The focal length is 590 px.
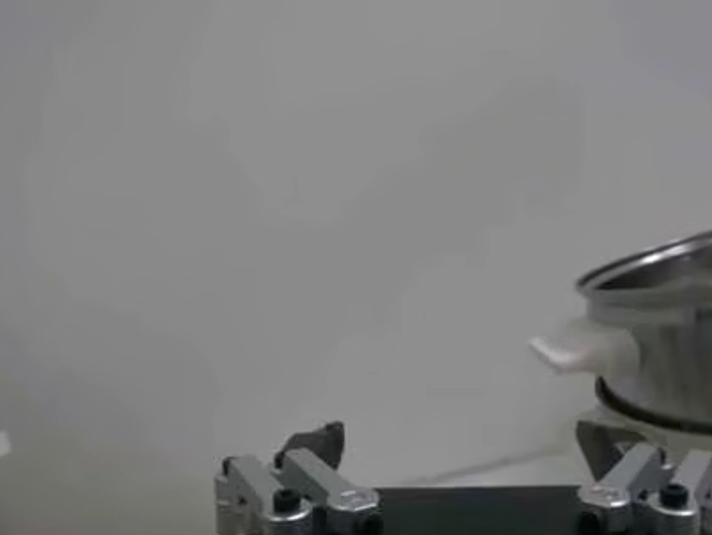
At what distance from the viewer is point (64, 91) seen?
0.696 m

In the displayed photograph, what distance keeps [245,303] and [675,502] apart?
591mm

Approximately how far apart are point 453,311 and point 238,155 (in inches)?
11.81

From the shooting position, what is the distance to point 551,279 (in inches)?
25.71

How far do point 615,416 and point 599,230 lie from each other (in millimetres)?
376

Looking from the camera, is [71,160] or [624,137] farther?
[71,160]

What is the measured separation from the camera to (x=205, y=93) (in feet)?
2.230

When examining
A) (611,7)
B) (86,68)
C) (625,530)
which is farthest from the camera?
(86,68)

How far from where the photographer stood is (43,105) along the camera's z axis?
2.297 ft

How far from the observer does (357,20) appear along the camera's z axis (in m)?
0.656

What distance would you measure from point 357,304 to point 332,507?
0.518m

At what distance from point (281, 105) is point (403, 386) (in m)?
0.347

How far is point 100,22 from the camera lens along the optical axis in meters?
0.685

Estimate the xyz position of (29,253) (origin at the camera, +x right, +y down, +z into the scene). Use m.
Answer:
(-0.370, -0.015, 0.718)

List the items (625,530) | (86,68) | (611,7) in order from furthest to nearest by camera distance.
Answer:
1. (86,68)
2. (611,7)
3. (625,530)

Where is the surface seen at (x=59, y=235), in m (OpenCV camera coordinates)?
(-0.334, -0.035, 0.712)

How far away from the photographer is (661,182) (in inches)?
24.80

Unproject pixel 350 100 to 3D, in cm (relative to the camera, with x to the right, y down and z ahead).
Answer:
(-0.4, -18.4, 66.4)

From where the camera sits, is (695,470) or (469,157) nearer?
(695,470)

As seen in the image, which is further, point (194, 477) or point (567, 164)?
point (194, 477)

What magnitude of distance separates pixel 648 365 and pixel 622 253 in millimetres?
401

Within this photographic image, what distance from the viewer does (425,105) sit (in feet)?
2.150

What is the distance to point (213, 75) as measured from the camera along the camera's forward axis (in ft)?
2.221
